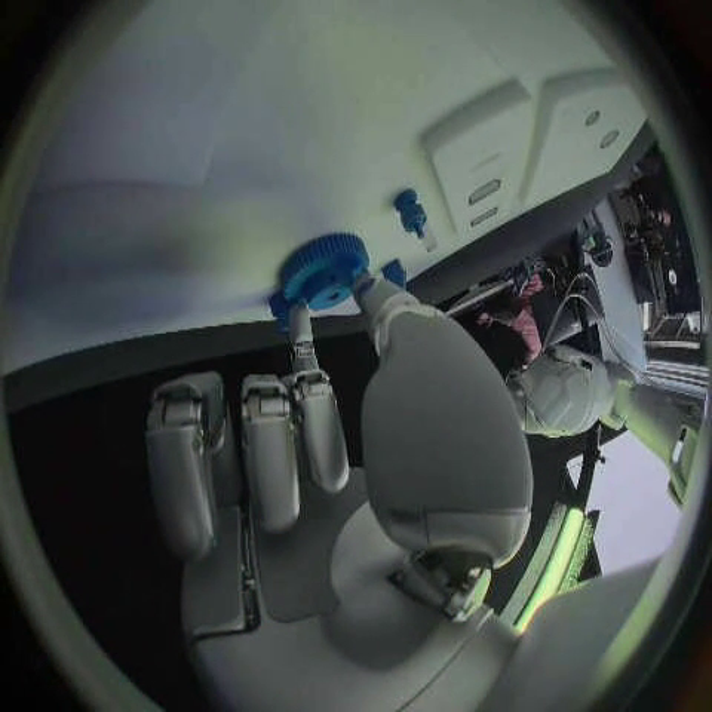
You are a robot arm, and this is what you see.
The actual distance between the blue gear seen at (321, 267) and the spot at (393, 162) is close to 0.060 m.
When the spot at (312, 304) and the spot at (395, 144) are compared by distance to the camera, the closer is the spot at (395, 144).
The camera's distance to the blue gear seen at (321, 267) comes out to 0.110 m.
